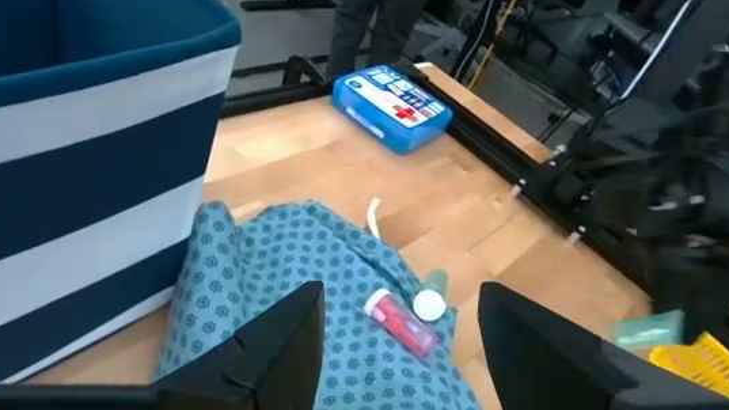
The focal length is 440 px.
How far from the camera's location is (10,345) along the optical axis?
0.256 metres

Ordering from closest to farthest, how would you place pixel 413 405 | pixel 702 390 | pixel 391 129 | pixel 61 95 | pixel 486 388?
pixel 702 390 < pixel 61 95 < pixel 413 405 < pixel 486 388 < pixel 391 129

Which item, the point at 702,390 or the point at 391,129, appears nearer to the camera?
the point at 702,390

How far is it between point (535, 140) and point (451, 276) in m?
0.442

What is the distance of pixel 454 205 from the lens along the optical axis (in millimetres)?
618

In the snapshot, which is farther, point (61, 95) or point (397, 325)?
point (397, 325)

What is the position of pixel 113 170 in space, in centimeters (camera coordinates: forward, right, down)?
(21.6, -12.5, -1.7)

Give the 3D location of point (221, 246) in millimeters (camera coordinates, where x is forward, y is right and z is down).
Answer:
(339, -111, 32)

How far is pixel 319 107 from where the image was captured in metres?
0.682

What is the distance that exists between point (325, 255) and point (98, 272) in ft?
0.668

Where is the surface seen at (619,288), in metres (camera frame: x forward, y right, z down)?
(0.608, 0.356, 0.116)

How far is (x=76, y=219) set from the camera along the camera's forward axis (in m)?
0.221

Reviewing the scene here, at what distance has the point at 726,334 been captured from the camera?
0.586m

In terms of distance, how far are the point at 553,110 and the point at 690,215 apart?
362.5 centimetres

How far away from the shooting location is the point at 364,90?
2.295 feet

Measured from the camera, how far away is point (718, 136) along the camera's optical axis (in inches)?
12.38

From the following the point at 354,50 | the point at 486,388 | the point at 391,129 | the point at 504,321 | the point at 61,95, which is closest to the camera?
the point at 504,321

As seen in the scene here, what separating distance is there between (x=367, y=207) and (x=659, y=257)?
0.315 meters

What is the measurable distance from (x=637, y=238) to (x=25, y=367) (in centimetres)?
46.7

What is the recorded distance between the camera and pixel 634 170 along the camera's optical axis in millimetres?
348

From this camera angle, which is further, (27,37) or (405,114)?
(405,114)

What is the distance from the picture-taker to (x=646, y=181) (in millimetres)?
328

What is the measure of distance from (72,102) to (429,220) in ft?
1.510
